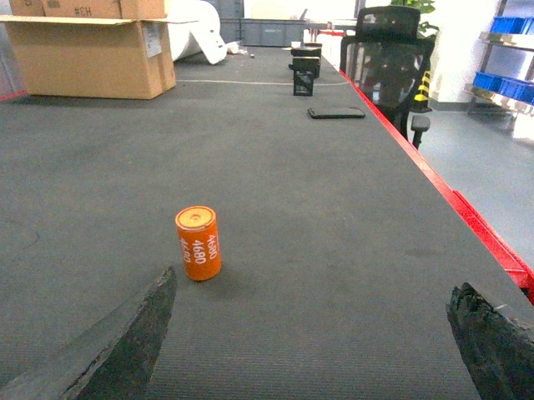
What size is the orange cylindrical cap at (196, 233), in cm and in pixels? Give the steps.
True size ≈ 8.8 cm
Edge pixels: (194, 207), (202, 280)
Size in the image = √((202 - 194)² + (280 - 207)²) = 73 px
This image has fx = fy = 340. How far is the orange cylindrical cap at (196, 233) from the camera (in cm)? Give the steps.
Distance = focal length · true size / size in the image = 340 · 8.8 / 73 = 41.0 cm
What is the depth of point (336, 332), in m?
0.35
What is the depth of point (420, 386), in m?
0.30
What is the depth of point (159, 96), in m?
1.22
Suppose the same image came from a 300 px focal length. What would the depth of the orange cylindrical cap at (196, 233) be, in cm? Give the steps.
Distance = focal length · true size / size in the image = 300 · 8.8 / 73 = 36.2 cm
